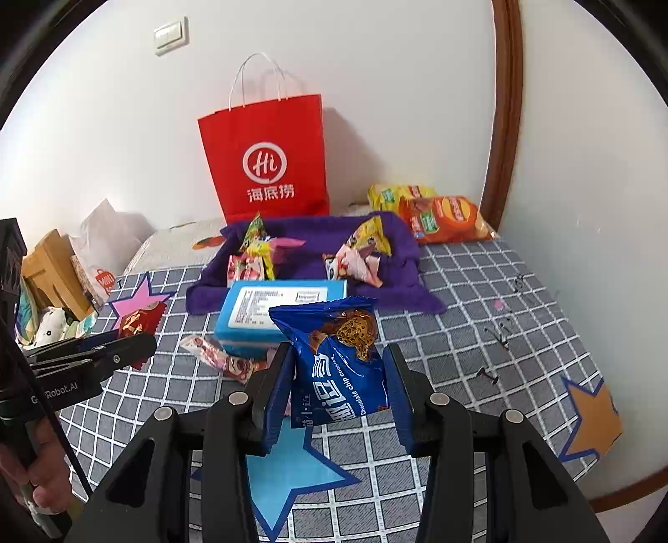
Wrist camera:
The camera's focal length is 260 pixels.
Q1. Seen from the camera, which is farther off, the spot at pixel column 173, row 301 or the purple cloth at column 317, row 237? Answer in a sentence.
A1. That's the purple cloth at column 317, row 237.

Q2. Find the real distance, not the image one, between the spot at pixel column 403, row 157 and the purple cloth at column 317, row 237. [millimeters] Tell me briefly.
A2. About 308mm apart.

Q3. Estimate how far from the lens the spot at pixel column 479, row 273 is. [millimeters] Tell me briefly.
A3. Roughly 409mm from the viewpoint.

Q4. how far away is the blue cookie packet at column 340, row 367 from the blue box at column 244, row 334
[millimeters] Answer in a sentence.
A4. My estimate is 205mm.

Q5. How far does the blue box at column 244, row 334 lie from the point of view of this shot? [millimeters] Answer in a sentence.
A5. I'd say 276mm.

